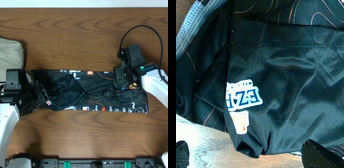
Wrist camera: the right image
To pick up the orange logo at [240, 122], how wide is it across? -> It measures about 0.5 inches.
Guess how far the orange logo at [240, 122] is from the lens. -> Depth: 5.2 inches.
